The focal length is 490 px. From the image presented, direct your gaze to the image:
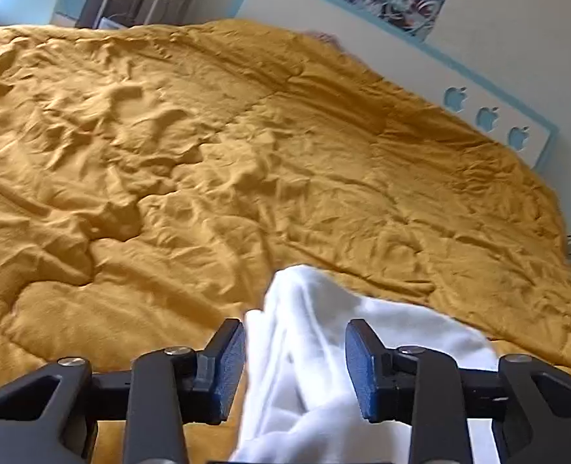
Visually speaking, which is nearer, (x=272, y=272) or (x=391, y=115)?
(x=272, y=272)

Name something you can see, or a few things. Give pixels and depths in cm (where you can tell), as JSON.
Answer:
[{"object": "quilt", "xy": [101, 170], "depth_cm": 44.1}, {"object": "bunched white cloth", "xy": [297, 366]}]

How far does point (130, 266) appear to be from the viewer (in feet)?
1.029

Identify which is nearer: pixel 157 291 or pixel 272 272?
pixel 157 291

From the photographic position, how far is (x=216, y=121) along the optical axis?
33.04 inches

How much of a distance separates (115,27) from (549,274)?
5.450 ft

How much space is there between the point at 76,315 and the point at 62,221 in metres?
0.110

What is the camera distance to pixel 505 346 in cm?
53.4

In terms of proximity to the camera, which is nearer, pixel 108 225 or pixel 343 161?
pixel 108 225

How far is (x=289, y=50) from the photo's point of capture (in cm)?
162.6

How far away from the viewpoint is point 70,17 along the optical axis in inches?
66.46

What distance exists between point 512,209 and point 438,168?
30.9 centimetres

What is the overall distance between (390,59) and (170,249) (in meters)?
1.783

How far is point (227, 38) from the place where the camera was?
155.6cm

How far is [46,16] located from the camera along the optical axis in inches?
42.63

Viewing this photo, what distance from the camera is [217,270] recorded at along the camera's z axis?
0.392 metres

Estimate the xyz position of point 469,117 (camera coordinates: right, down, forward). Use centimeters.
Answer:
(78.3, -48.6, 194.6)

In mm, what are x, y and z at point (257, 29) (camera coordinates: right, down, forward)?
(-104, -731, 1663)
